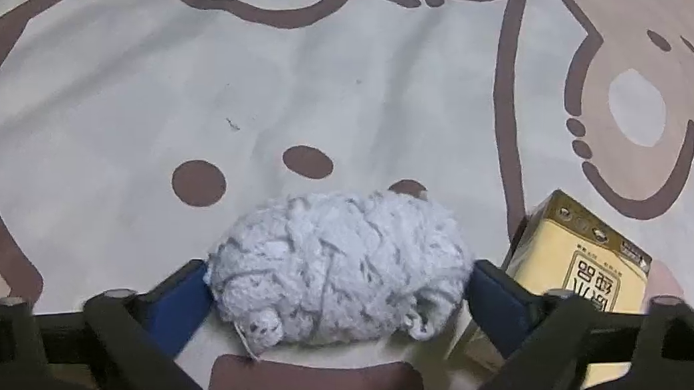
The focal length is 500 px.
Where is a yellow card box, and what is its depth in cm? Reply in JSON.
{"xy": [568, 248], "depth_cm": 16.5}
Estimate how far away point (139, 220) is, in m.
0.162
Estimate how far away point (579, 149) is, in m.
0.230
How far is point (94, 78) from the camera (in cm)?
19.0
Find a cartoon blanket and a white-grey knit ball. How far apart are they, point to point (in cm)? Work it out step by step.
Cartoon blanket: at (268, 2), depth ≈ 24.5 cm
White-grey knit ball: at (316, 270), depth ≈ 13.4 cm
Gap across the image ≈ 11.4 cm
Depth gap = 24.5 − 13.4 = 11.1 cm
Straight-line distance = √(gap across the image² + depth gap²) = √(11.4² + 11.1²) = 15.9 cm
